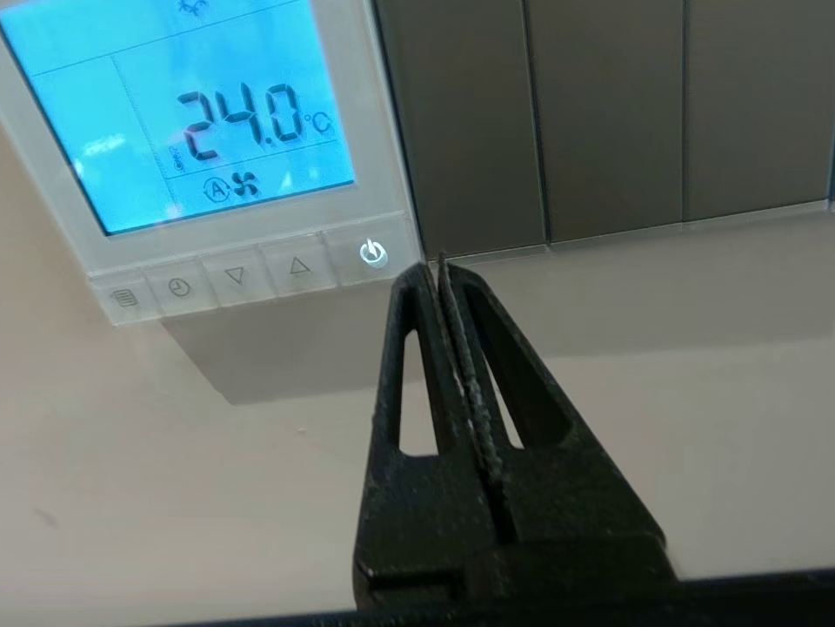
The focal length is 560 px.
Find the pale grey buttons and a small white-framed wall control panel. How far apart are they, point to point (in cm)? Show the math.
Pale grey buttons: pixel (298, 269), depth ≈ 13.2 cm
Small white-framed wall control panel: pixel (376, 131), depth ≈ 11.6 cm
Offset in the image plane ≈ 3.2 cm
Depth offset = 13.2 - 11.6 = 1.6 cm
Total distance = √(offset in the image plane² + depth offset²) = √(3.2² + 1.6²) = 3.6 cm
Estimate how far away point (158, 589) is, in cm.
24.3
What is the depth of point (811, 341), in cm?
14.9
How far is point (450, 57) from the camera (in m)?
0.109
